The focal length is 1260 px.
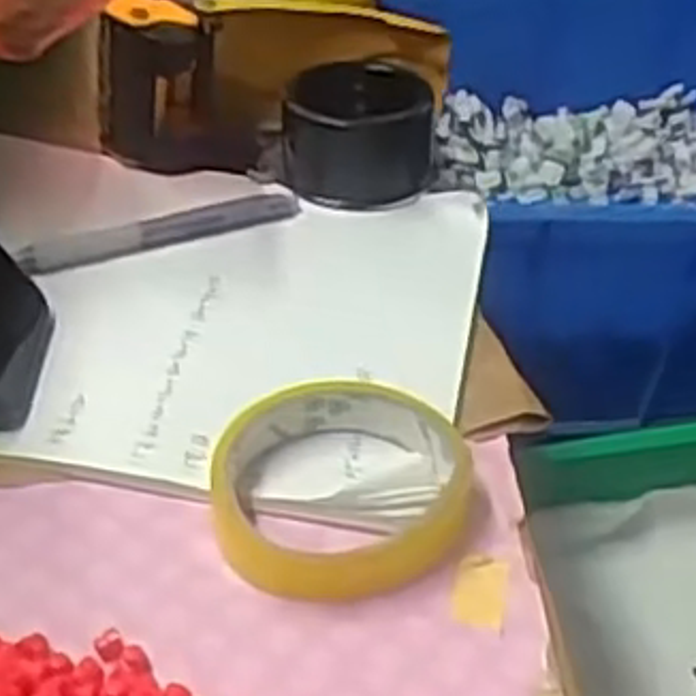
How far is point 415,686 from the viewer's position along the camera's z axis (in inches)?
15.76

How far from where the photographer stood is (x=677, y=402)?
1.08 m

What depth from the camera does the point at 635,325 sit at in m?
1.02

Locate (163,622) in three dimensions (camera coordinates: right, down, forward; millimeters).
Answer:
(-63, 93, 419)

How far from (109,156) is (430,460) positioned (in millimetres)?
285

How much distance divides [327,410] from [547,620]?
11.9 cm

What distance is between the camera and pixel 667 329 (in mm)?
1024

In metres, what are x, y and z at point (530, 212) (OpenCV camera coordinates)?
(0.130, -0.096, 0.918)

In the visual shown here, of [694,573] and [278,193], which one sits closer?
[278,193]

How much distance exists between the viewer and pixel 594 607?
33.30 inches

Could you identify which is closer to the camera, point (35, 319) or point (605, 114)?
point (35, 319)

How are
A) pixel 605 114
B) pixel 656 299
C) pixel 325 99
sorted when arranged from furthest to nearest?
pixel 605 114 > pixel 656 299 > pixel 325 99

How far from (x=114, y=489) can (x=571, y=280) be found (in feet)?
1.92

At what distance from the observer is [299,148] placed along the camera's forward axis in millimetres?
640

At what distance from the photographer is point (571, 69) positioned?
1.36 meters

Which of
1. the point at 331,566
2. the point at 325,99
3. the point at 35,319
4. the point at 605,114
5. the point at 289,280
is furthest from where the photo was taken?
the point at 605,114

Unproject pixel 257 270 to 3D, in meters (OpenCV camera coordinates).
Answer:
(-0.042, -0.036, 0.593)

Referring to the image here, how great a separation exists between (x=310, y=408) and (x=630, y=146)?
0.90 meters

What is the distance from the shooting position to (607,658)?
82.2cm

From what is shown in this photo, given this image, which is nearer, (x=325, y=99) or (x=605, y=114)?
(x=325, y=99)

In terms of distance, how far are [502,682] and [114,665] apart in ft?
0.42

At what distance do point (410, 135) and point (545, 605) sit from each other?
0.911 ft

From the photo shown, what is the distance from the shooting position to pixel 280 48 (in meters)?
0.68
